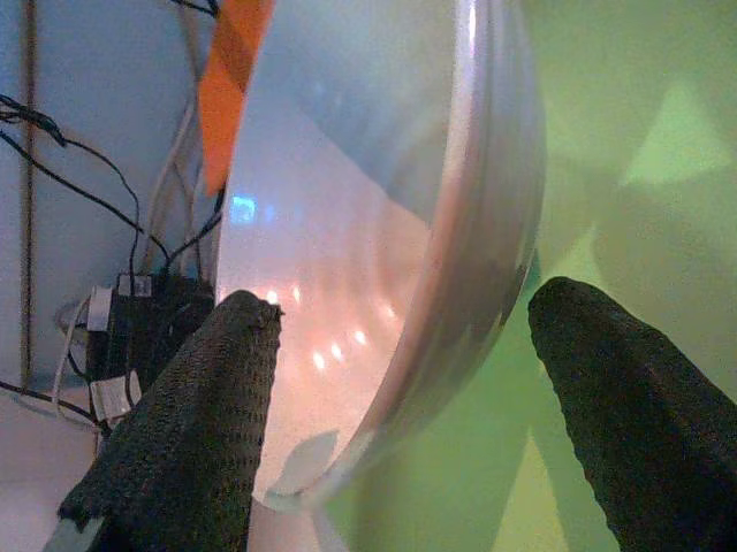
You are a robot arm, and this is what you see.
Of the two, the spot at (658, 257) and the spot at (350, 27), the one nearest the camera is the spot at (658, 257).
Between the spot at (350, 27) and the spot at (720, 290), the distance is 4.9 inches.
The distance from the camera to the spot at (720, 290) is 4.0 inches.
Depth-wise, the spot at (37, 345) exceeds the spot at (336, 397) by 17.0 inches.
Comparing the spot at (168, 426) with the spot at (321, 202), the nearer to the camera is the spot at (168, 426).
